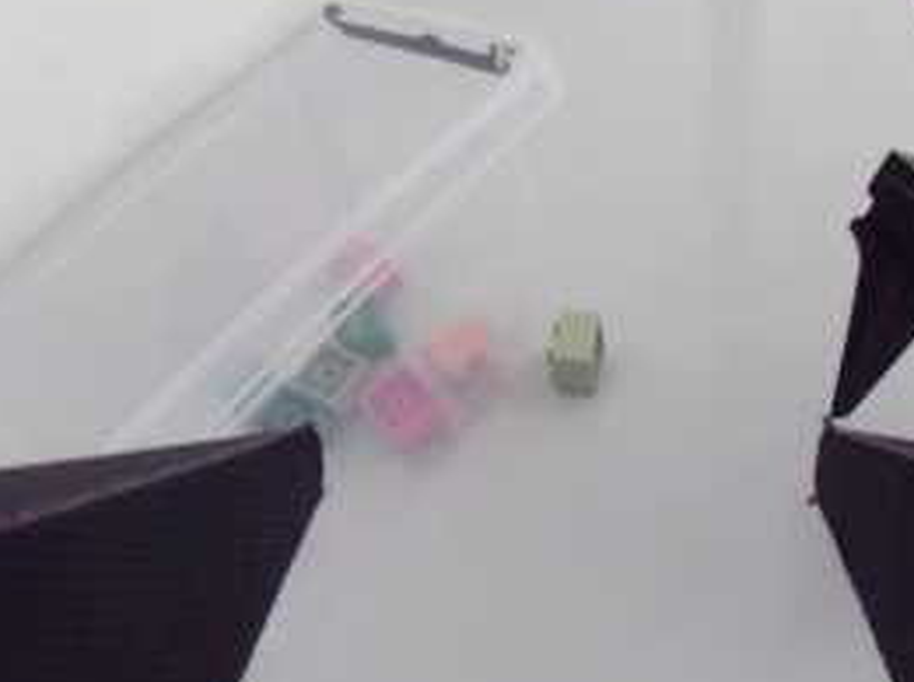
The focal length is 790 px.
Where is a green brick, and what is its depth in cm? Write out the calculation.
Position in the image: (572, 347)
Edge pixels: (576, 309), (576, 396)
Apparent size = 396 - 309 = 87 px
True size ~ 4.5 cm
Distance from the camera = focal length * true size / apparent size = 790 * 4.5 / 87 = 40.9 cm
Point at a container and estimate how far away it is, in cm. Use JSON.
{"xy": [180, 229], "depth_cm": 37.7}
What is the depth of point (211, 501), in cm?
7.5
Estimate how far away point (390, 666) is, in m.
0.311
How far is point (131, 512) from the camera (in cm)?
6.1
